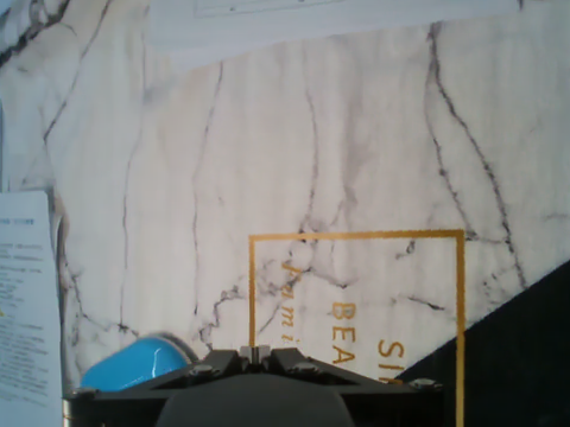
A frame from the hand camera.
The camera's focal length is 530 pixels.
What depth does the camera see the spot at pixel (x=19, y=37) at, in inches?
20.1 inches.

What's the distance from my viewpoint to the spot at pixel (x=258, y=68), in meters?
0.407 meters.

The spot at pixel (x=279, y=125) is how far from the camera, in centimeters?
40.4 centimeters.

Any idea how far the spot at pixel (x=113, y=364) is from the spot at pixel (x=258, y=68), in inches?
11.3 inches.

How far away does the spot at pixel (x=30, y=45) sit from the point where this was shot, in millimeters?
507 millimeters.

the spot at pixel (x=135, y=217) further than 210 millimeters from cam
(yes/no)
Yes.

